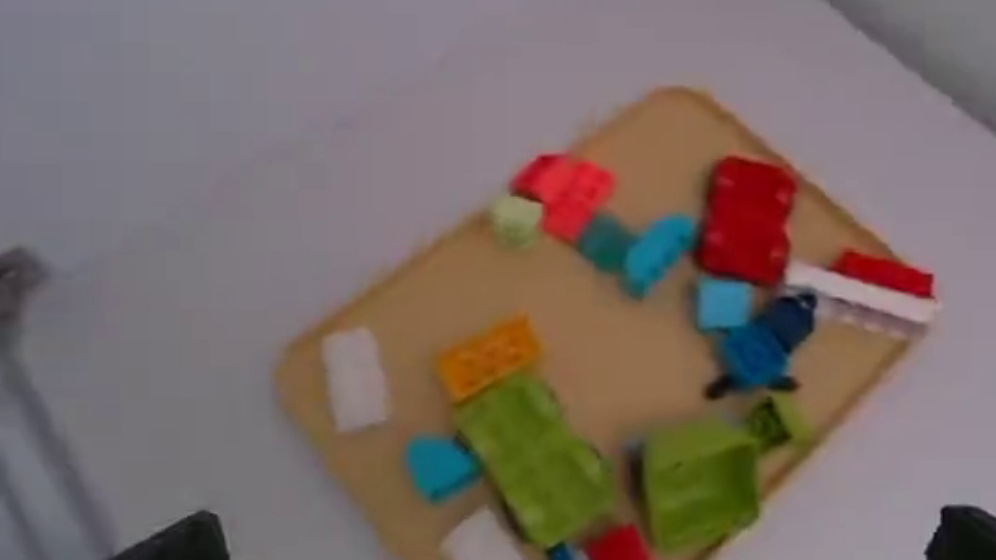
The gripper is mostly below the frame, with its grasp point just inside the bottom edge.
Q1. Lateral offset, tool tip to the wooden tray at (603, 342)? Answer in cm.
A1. right: 1.4 cm

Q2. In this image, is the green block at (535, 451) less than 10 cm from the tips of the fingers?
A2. no

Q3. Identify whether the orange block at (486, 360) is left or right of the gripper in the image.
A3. left

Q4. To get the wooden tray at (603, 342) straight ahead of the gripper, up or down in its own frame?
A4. down

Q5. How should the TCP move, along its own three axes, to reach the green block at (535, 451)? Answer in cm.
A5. left: 2.8 cm, down: 19.8 cm, forward: 26.5 cm

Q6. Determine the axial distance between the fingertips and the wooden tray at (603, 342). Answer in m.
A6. 0.343 m

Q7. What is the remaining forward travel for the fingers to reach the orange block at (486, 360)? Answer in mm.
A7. 308 mm

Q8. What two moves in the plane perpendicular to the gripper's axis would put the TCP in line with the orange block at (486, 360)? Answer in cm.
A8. left: 5.8 cm, down: 16.3 cm

